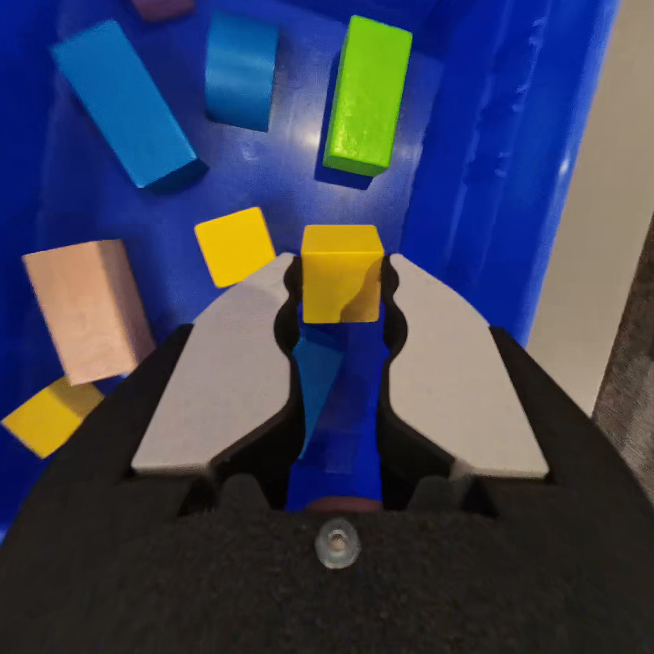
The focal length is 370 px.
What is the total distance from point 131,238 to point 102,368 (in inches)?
2.56

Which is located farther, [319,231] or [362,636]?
[319,231]

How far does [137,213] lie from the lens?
0.608 ft

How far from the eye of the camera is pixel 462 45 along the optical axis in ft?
0.542

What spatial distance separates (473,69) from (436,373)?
15.4 cm

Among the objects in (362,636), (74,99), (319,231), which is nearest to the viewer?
(362,636)

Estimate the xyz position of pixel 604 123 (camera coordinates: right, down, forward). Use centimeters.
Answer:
(16.9, -12.4, 20.3)

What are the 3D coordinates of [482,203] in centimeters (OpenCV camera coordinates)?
(6.2, -5.0, 13.9)

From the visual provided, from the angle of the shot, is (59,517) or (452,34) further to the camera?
(452,34)

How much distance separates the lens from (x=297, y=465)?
235 mm

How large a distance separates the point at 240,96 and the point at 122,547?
174mm

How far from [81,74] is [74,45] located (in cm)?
1.1

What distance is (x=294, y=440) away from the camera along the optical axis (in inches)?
3.03

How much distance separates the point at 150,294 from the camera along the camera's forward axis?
0.197m

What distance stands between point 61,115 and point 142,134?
0.055 metres

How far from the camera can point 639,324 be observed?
1.038 metres

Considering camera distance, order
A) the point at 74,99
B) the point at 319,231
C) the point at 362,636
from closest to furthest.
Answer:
the point at 362,636, the point at 319,231, the point at 74,99

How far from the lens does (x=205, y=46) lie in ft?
0.555

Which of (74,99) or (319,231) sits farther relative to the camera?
(74,99)

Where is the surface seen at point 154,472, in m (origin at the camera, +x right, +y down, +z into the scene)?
(-0.028, 0.023, 0.066)

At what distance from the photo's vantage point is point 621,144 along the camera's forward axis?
0.208 m

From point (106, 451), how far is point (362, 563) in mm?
47

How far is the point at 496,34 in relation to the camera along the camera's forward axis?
0.459 feet
